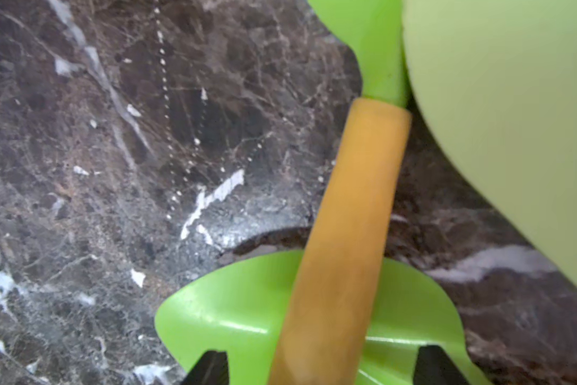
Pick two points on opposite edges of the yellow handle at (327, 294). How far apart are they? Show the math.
True size: about 2.1 cm
Edge pixels: (293, 285), (373, 306)
Apparent size = sqrt((373 - 293)^2 + (306 - 285)^2) = 83 px
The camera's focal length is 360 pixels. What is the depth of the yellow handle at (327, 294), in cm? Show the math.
Depth = focal length * true size / apparent size = 360 * 2.1 / 83 = 9.1 cm
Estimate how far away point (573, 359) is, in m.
0.105
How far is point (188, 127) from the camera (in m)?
0.129
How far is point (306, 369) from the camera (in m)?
0.090
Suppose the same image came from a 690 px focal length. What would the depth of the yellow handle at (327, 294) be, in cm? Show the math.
Depth = focal length * true size / apparent size = 690 * 2.1 / 83 = 17.5 cm
